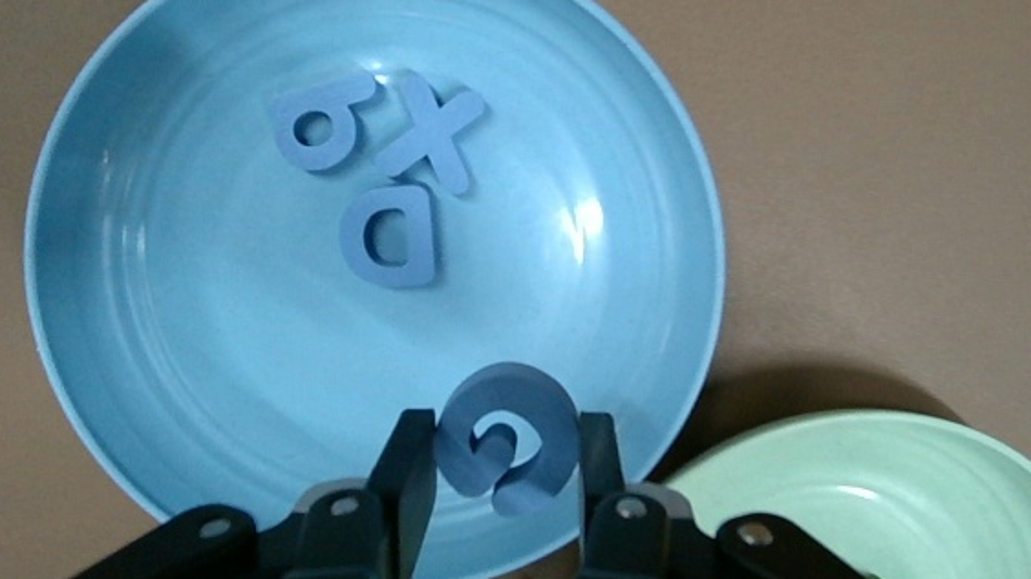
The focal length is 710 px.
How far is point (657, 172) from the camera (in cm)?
21.4
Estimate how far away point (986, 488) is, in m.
0.247
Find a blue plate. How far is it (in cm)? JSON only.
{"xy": [225, 362], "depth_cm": 22.3}
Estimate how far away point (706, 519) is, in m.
0.249
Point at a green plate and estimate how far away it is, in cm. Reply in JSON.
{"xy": [924, 503], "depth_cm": 25.5}
